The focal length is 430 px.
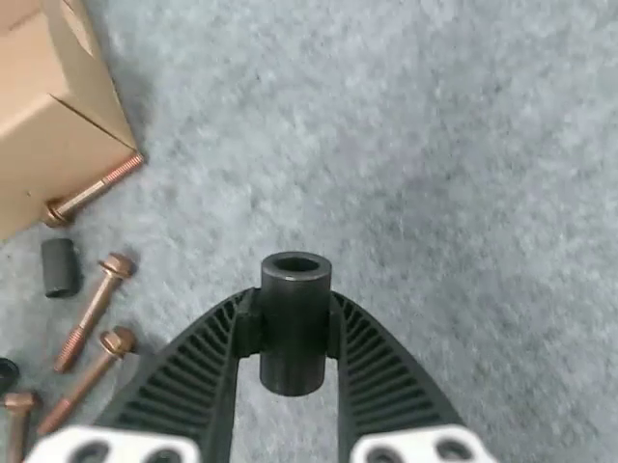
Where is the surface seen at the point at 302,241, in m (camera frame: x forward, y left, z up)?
(0.242, 0.009, -0.005)

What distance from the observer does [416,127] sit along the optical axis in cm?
24.3

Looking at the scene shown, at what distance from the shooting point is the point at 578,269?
0.661ft

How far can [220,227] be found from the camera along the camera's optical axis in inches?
10.19

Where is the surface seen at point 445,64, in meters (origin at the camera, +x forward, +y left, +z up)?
(0.249, -0.072, 0.096)

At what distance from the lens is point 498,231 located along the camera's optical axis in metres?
0.22

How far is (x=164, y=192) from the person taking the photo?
0.28 meters

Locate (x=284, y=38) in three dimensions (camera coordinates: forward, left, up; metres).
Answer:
(0.284, 0.022, 0.126)

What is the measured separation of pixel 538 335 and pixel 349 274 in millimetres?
93

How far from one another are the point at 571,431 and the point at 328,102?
0.21 metres

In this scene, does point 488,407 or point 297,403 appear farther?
point 297,403

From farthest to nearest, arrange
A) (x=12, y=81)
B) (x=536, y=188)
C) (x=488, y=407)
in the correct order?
(x=12, y=81)
(x=536, y=188)
(x=488, y=407)

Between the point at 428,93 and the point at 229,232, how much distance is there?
0.14 m

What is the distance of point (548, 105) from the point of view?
8.93 inches

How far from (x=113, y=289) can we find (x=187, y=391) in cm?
19.5

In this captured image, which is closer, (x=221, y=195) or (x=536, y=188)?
(x=536, y=188)

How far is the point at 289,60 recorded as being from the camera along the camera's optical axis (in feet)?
0.91

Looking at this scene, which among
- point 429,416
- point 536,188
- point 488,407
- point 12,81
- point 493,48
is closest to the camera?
point 429,416

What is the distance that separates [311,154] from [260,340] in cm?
15.4

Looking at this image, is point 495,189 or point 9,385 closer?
point 495,189

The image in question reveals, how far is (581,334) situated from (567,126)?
4.06 inches

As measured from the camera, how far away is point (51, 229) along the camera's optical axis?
0.29 metres

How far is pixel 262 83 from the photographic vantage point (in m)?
0.28
